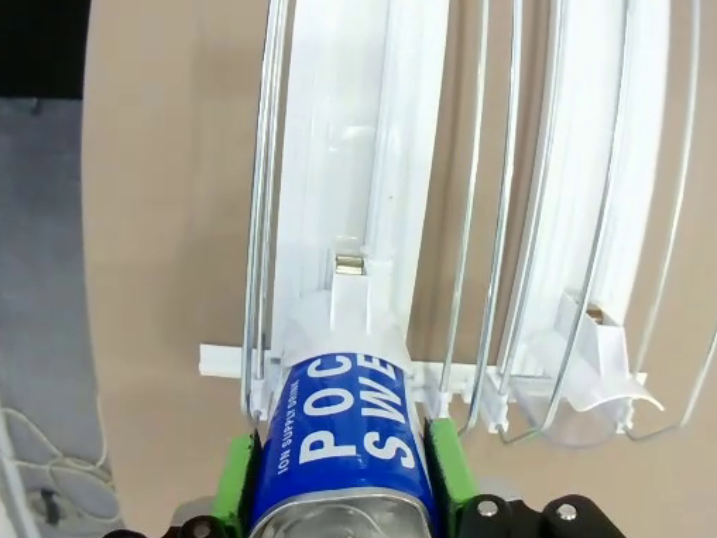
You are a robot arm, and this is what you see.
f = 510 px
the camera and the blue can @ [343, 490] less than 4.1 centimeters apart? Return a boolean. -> False
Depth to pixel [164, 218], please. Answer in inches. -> About 9.0 inches
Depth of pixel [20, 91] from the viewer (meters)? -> About 0.661 meters
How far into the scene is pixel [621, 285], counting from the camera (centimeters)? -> About 24.0 centimeters
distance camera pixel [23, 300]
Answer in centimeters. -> About 115.0 centimeters
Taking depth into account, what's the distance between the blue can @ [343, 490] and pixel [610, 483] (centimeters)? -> About 27.2 centimeters
